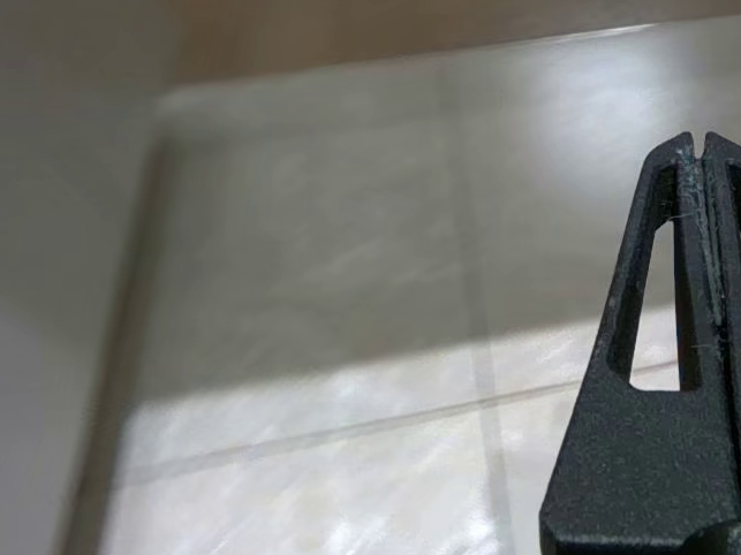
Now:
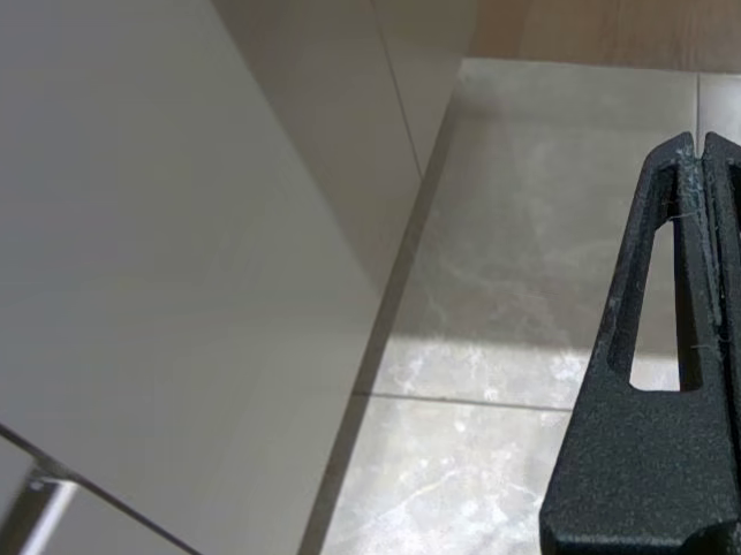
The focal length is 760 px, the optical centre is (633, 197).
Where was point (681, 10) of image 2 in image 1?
out of view
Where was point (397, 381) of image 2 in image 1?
[152, 453]
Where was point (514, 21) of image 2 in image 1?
[235, 37]
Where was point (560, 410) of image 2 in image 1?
[346, 430]
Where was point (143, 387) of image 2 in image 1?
out of view
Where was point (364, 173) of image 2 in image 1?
[29, 230]
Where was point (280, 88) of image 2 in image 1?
out of view
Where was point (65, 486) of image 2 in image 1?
out of view
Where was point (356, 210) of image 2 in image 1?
[27, 273]
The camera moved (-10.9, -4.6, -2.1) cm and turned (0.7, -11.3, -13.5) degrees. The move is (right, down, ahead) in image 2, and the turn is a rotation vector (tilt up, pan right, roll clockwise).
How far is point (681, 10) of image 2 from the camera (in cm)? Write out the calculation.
Same point in image 1: out of view, so can't triangulate
Estimated depth ≈ 140.8 cm
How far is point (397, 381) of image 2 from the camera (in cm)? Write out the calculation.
Same point in image 1: (152, 453)
Lens distortion: small
Without the rotation = (152, 453) rotated by (-0.7, 11.3, 13.5) degrees = (298, 346)
Disparity in x = 298 − 397 = -99 px
Pixels from centre = 298 − 633 = -335 px
Depth = (focal length × move right − pixels from centre × move ahead) ÷ disparity = (760 × (-10.9) − (-335) × (-2.1)) ÷ (-99) = (-8284 − 703.5) ÷ (-99) = -8987.5 ÷ (-99) = 90.8 cm
